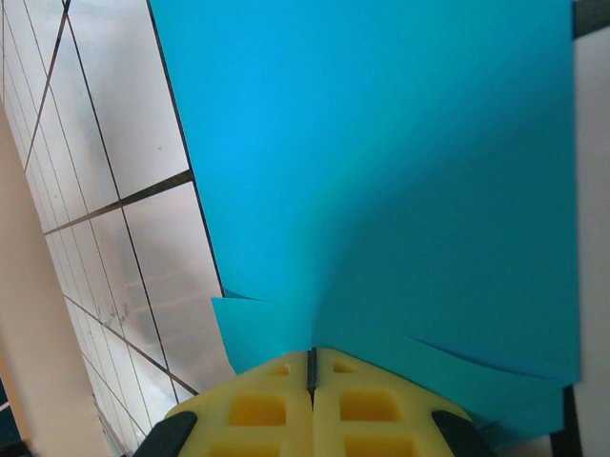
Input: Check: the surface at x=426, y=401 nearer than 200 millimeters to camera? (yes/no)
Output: yes
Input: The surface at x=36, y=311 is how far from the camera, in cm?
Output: 61.2 centimeters
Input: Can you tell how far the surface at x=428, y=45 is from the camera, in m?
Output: 0.055 meters
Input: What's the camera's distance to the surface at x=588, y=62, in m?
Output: 0.041 meters
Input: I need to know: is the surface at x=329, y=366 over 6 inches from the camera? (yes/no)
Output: no
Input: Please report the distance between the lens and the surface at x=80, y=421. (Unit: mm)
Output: 650 millimeters
